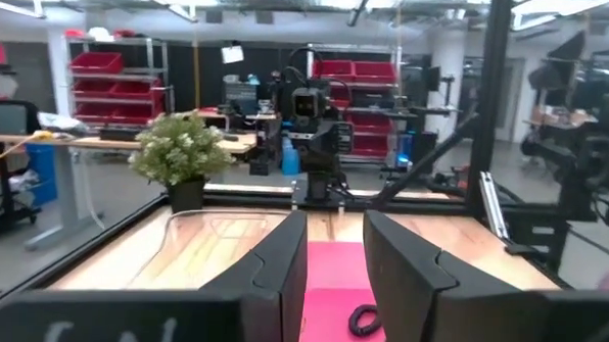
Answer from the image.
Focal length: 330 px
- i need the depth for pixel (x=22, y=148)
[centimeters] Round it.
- 262cm
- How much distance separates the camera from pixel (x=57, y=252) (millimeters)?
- 2235mm
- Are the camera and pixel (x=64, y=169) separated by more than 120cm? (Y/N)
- Y
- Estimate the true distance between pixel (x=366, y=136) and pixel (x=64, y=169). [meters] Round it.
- 2.96m
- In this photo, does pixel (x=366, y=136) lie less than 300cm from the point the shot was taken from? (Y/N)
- N
